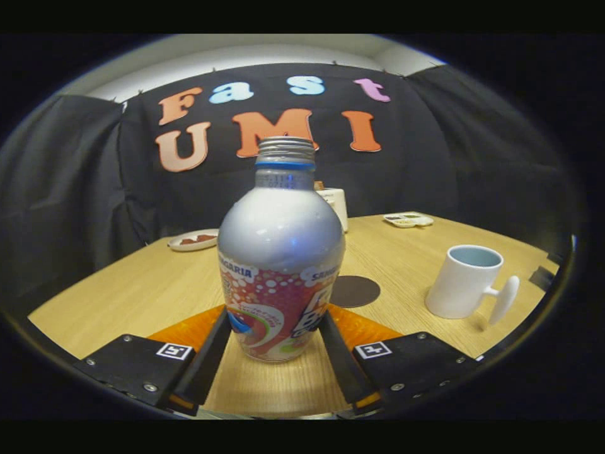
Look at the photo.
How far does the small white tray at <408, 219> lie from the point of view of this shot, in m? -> 0.539 m.
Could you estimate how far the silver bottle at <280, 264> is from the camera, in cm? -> 8.4 cm.
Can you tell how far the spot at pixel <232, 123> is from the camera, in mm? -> 661 mm.
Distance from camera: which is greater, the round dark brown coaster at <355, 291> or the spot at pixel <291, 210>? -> The round dark brown coaster at <355, 291>.
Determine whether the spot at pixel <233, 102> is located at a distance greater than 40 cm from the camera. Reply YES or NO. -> YES.
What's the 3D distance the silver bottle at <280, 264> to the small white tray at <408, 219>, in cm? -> 55.4 cm.
